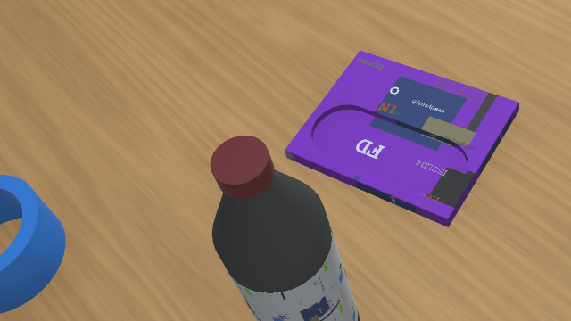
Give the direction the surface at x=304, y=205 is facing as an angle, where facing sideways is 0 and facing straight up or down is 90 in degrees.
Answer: 26
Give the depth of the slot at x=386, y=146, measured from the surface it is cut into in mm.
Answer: 6
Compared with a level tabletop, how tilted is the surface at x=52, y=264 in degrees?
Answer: 90
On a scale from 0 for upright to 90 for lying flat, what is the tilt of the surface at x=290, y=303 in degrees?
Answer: 0
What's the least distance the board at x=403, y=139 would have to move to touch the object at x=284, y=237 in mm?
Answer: 82
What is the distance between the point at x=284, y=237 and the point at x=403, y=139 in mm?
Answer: 241
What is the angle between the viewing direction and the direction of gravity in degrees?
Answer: 38
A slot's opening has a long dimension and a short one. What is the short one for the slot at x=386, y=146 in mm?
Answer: 54
